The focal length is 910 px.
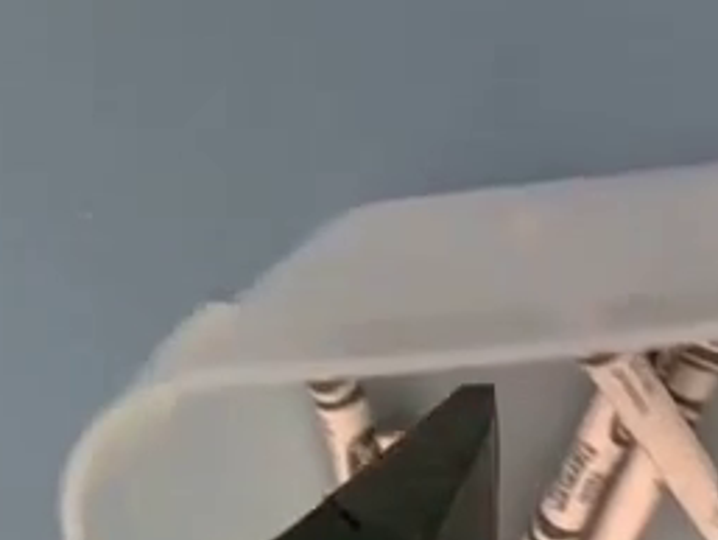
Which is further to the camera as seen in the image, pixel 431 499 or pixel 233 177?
pixel 233 177

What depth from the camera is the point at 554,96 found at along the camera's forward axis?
138 millimetres

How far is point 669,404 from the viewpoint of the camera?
0.459ft

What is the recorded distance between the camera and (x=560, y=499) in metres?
0.156

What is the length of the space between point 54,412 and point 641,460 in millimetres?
108

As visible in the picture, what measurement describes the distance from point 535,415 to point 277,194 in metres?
0.059

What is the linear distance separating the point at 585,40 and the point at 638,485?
0.251ft

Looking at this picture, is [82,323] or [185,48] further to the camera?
[82,323]

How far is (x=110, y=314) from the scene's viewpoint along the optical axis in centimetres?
17.0

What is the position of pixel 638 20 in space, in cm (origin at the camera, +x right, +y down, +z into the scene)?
(4.2, -3.7, 13.0)

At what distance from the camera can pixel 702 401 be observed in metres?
0.143

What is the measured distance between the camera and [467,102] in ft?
0.462

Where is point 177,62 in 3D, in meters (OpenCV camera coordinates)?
(-0.027, -0.031, 0.146)

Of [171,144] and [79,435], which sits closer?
[171,144]

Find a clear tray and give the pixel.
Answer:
[708,261]

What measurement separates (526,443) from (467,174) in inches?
2.02

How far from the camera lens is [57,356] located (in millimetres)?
176

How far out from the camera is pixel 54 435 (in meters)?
0.184
